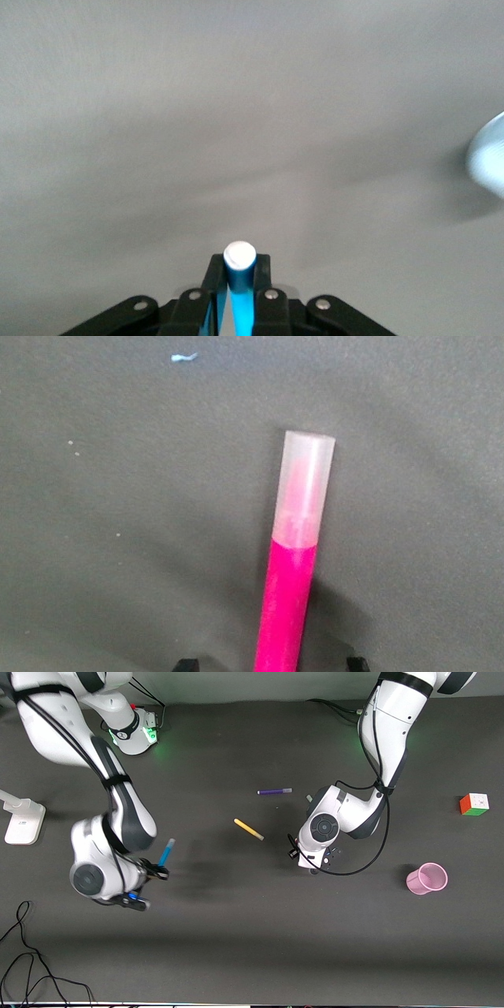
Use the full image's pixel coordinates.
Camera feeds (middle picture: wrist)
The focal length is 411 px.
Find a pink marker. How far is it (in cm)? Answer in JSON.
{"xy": [285, 642], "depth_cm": 14.6}
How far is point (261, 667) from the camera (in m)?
0.15
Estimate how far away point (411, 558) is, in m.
0.14
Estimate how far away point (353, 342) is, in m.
0.12
